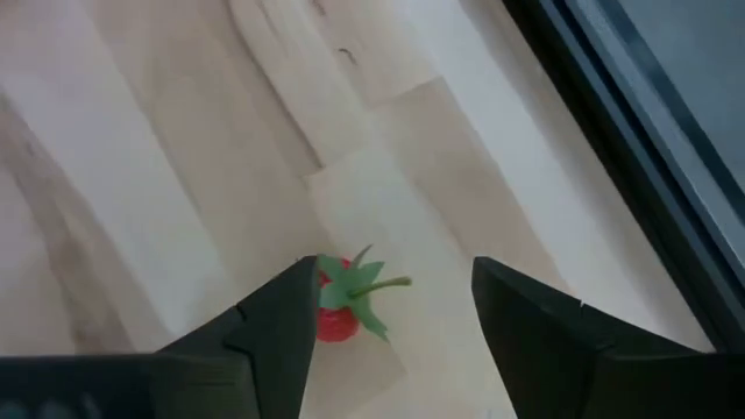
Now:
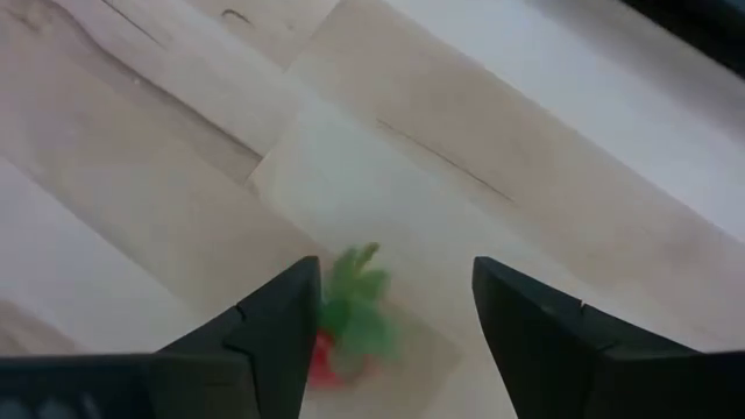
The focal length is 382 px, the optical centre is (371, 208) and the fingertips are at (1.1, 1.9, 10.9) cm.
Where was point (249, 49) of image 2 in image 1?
[347, 85]
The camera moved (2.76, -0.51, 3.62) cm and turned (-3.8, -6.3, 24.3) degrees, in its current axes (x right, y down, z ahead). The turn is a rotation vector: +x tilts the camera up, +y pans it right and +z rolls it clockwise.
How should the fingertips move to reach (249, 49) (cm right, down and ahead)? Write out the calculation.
Match in image 1: (347, 85)
Lens distortion: small
With the camera's turn undone = (347, 85) rotated by (3.8, 6.3, -24.3) degrees = (333, 71)
Shift in x = 333 - 249 = 84 px
Pixels from centre = 333 - 371 = -38 px
Depth = (focal length * move right - pixels from centre * move ahead) / shift = (382 * 2.76 - (-38) * 3.62) / 84 = (1054.32 - (-137.56)) / 84 = 1191.88 / 84 = 14.2 cm
Right of the camera = (x - centre x) * depth / focal length = (249 - 371) * 14.2 / 382 = -4.5 cm
Down from the camera = (y - centre y) * depth / focal length = (49 - 208) * 14.2 / 382 = -5.9 cm
Offset = (right, down, depth) - fingertips = (-4.5, -5.9, 14.2) - (1.1, 1.9, 10.9) = (-5.6, -7.8, 3.3) cm
If I closed now, would that point be between the fingertips? no
